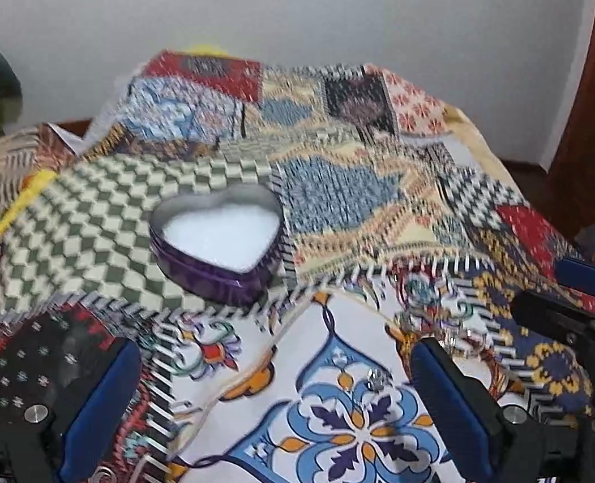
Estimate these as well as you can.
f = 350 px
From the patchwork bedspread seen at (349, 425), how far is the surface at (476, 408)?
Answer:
Straight line: 8.0 centimetres.
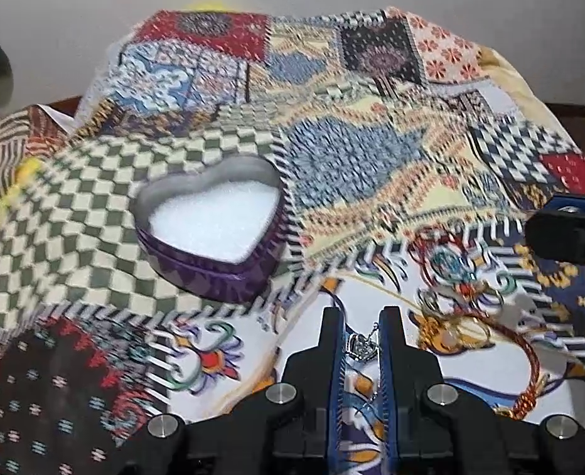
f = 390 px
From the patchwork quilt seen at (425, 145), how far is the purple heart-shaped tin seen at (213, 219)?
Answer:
Straight line: 16.6 centimetres.
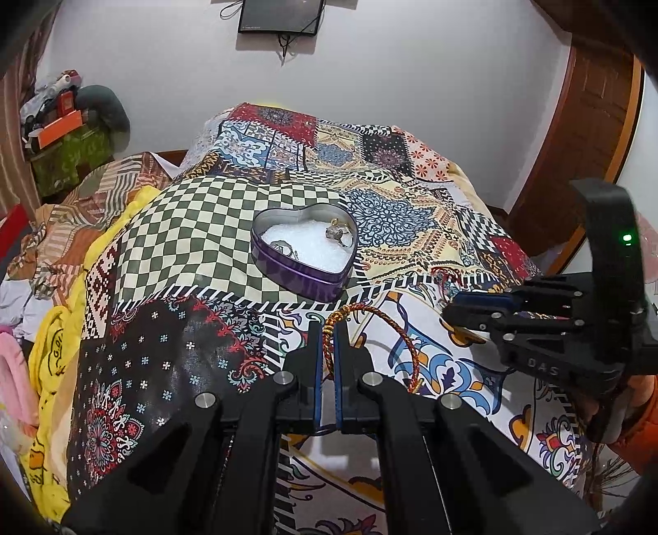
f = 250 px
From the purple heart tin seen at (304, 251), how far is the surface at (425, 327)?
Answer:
Straight line: 11.8 centimetres.
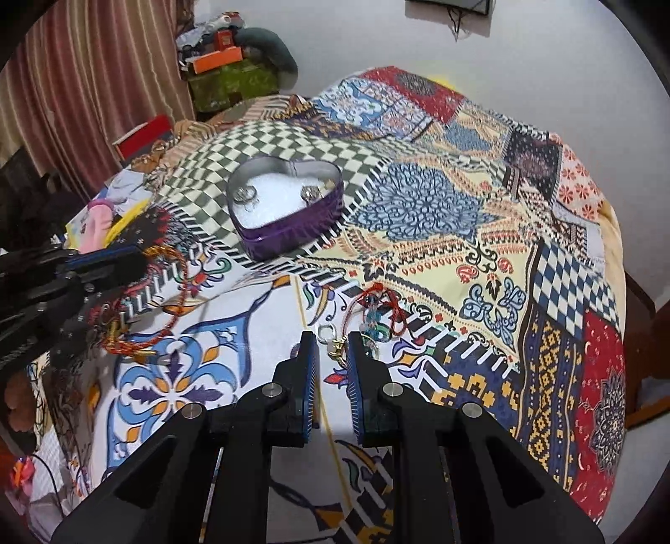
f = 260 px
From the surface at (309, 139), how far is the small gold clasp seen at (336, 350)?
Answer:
Straight line: 25.8 centimetres.
